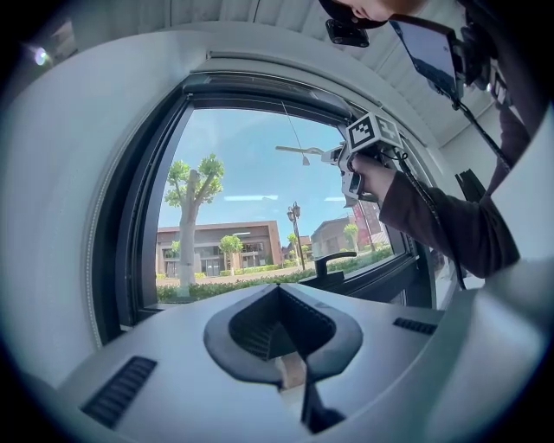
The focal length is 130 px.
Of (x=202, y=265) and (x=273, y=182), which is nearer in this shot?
(x=202, y=265)

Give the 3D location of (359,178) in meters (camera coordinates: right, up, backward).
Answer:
(0.174, 0.090, -0.239)

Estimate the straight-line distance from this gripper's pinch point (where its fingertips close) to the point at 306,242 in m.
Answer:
0.264

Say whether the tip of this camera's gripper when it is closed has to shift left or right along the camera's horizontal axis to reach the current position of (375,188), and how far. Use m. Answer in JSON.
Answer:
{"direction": "right", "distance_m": 0.188}

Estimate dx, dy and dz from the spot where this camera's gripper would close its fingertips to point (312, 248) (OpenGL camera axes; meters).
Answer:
(0.097, -0.023, -0.250)

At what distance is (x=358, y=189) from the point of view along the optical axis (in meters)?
0.242

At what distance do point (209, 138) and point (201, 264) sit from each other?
420 mm

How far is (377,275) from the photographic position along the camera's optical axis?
0.988ft

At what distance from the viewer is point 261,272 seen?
1.019 feet

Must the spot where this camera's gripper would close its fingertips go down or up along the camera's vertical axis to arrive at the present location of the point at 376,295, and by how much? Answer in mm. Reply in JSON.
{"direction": "down", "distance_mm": 142}

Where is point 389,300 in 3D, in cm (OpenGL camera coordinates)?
(32.8, -22.9, -27.5)

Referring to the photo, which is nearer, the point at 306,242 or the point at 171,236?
the point at 171,236

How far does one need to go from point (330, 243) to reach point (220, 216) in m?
0.325

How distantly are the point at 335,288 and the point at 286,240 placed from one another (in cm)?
17.1

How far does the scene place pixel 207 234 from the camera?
0.989 ft

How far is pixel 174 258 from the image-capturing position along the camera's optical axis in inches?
10.26

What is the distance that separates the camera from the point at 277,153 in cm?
43.5

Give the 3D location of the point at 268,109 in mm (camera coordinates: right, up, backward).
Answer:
(-32, 496, -471)

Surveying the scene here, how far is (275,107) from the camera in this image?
469mm

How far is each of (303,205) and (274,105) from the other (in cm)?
47.2

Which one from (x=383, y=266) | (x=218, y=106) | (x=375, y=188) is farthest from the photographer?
(x=218, y=106)

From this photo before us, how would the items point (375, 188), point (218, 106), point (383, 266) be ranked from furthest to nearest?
point (218, 106) → point (383, 266) → point (375, 188)

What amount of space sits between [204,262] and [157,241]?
132 millimetres

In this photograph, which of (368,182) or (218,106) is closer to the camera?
(368,182)

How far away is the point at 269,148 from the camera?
43.3 cm

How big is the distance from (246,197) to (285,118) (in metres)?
0.440

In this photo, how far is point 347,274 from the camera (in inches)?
12.92
